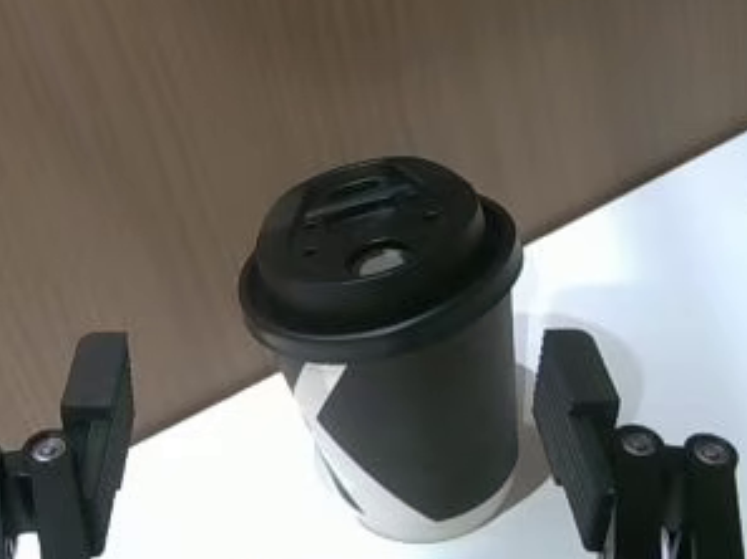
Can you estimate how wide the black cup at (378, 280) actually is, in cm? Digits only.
8
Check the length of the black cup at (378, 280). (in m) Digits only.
0.12
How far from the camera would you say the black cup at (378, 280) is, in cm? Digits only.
28
